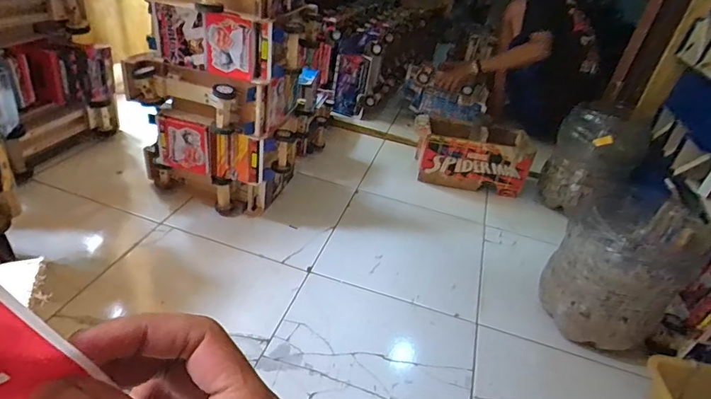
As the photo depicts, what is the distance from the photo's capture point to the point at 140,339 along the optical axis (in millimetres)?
174

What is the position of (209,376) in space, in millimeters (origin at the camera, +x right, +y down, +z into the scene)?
(-58, 71, 178)

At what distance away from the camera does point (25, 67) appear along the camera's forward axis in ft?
3.485

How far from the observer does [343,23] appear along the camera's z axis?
5.158ft

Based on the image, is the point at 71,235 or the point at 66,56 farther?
the point at 66,56

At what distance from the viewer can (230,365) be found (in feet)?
0.592

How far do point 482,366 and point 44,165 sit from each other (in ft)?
3.995

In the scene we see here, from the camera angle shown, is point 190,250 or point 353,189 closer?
point 190,250

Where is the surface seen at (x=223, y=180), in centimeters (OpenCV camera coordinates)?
(-33.7, -4.8, 113.3)

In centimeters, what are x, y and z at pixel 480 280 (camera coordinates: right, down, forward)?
(29.6, 19.2, 105.2)

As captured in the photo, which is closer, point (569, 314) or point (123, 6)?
point (569, 314)

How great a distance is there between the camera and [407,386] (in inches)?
32.36

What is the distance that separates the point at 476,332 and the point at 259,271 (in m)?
0.497

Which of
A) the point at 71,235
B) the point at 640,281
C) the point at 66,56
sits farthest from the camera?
the point at 66,56

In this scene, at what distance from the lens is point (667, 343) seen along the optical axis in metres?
0.861

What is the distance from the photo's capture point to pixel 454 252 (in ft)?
3.682

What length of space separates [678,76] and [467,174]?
0.583 metres

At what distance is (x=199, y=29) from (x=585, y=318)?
965 millimetres

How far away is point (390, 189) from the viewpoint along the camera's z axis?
51.99 inches

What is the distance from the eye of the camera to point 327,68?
160.3cm

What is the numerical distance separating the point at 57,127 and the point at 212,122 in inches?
21.29

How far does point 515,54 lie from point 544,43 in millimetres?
98

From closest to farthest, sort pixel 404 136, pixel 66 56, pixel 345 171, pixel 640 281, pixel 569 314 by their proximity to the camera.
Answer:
pixel 640 281, pixel 569 314, pixel 66 56, pixel 345 171, pixel 404 136
